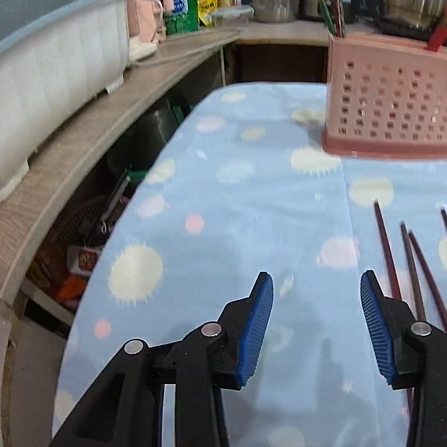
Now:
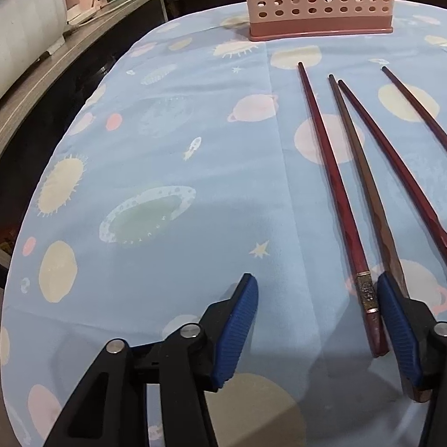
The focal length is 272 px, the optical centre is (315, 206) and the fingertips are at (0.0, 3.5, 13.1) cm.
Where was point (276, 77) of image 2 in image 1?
[355, 216]
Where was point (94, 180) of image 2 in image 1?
[180, 288]
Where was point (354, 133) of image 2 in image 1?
[419, 293]
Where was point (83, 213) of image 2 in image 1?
[168, 320]
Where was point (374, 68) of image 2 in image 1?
[437, 214]
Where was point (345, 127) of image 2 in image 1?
[413, 285]
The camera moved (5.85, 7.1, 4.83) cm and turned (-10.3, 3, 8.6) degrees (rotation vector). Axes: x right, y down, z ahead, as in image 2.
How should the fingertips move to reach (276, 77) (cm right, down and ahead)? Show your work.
Match in image 1: (355, 216)
Lens distortion: too large to triangulate
Estimated depth ≈ 21.9 cm
Right of the camera ≈ -3.4 cm
Down from the camera ≈ -11.4 cm
From the fingertips = (right, down, depth) - fingertips = (-3.4, -11.4, 21.9) - (0.0, 3.5, 13.1) = (-3.4, -14.9, 8.8) cm
If I closed now, would that point be between the fingertips? no
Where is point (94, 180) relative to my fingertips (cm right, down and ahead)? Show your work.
Match in image 1: (180, 288)
Lens distortion: too large to triangulate
Estimated depth ≈ 16.2 cm
Right of the camera ≈ -17.5 cm
Down from the camera ≈ -2.1 cm
From the fingertips = (right, down, depth) - fingertips = (-17.5, -2.1, 16.2) - (0.0, 3.5, 13.1) = (-17.5, -5.6, 3.1) cm
If I closed now, would that point be between the fingertips? no
